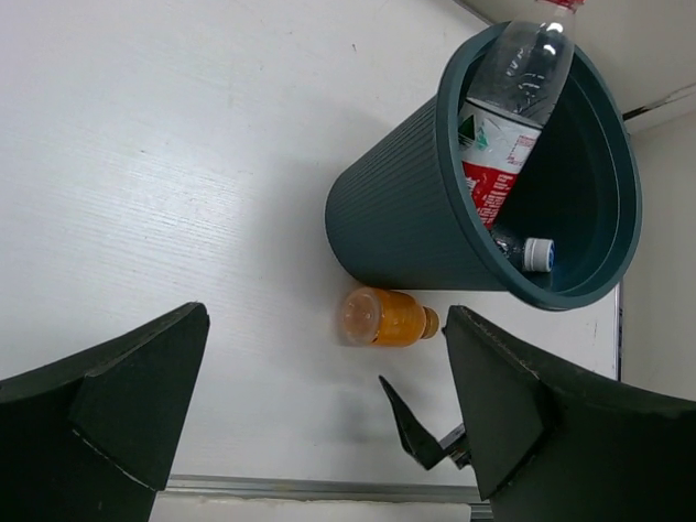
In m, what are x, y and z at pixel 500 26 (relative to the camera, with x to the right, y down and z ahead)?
(0.112, -0.171, 0.317)

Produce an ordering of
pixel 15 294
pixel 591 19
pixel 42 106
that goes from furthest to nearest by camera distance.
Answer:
pixel 591 19
pixel 42 106
pixel 15 294

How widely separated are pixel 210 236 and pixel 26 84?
8.15 inches

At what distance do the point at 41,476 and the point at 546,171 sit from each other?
0.472m

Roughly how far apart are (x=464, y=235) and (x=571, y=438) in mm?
231

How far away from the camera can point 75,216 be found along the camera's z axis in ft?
1.261

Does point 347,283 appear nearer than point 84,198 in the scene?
No

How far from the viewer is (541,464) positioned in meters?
0.079

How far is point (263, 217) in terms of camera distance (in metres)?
0.471

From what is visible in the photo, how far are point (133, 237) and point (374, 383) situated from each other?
31.0 centimetres

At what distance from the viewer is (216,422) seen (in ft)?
1.381

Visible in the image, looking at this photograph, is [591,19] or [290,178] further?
[591,19]

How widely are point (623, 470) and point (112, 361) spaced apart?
9.4 centimetres

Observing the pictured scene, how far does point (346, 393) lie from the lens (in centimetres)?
49.4

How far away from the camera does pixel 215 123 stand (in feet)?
1.502

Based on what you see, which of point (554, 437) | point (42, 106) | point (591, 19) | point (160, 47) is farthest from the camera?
point (591, 19)

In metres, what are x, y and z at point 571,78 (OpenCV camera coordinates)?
(0.196, -0.160, 0.382)

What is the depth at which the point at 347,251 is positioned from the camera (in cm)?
47.5

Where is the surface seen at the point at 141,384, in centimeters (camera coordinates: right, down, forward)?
(-4.9, 3.0, 10.1)

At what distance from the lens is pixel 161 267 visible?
1.360 feet

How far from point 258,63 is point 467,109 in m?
0.276

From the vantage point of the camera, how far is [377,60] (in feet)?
1.894
